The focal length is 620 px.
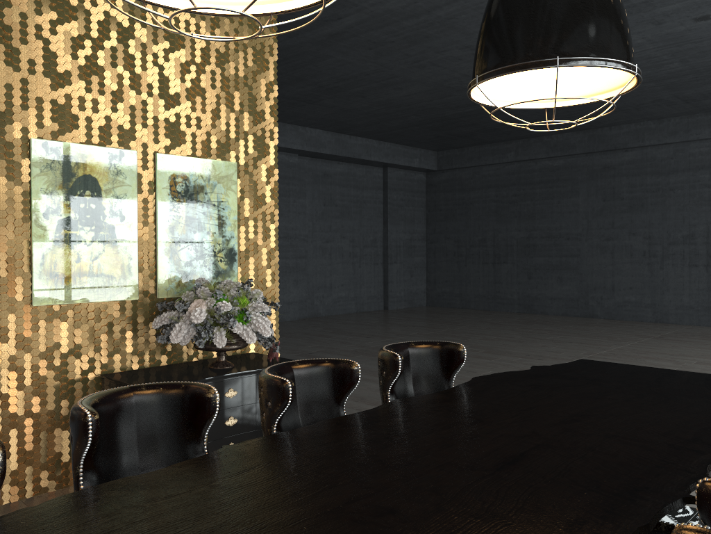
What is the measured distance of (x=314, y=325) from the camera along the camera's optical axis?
43.4 ft

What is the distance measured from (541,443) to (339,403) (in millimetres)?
938

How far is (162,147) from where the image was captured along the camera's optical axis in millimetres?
4616

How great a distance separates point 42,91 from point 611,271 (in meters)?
12.7

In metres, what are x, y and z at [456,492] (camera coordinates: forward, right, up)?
(1.66, 0.27, -0.62)

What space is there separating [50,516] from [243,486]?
0.48m

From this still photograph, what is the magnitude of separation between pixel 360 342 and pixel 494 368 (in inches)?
118

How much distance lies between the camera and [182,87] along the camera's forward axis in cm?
473

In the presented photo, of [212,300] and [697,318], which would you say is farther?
[697,318]

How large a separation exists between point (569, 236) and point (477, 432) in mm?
13336

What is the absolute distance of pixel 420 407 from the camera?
255 cm

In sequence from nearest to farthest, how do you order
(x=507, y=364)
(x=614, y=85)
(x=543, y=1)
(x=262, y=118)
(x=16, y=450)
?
(x=543, y=1)
(x=614, y=85)
(x=16, y=450)
(x=262, y=118)
(x=507, y=364)

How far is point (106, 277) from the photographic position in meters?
4.28

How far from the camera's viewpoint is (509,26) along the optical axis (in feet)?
6.95

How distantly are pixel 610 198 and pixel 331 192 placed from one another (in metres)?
6.49

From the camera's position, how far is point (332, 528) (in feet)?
4.74

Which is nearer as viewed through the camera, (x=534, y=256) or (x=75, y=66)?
(x=75, y=66)

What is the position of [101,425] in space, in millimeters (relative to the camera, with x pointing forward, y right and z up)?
(2016, -831, -538)

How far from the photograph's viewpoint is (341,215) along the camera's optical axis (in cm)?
1542

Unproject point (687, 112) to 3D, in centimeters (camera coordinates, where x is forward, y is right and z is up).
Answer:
(1238, 668, 298)

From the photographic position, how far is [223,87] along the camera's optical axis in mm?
4994

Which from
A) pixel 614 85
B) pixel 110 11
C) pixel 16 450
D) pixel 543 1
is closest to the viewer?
pixel 543 1

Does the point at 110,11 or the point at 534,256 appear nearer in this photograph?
the point at 110,11
